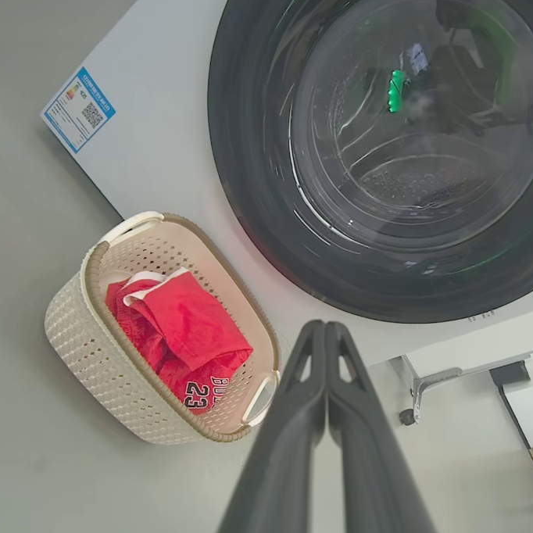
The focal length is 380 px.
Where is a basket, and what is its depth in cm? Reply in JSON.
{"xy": [159, 244], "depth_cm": 49.0}
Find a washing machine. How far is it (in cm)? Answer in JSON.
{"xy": [445, 156], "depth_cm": 45.8}
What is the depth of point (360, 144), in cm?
47.4
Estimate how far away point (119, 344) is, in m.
0.36
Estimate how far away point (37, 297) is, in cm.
43.7
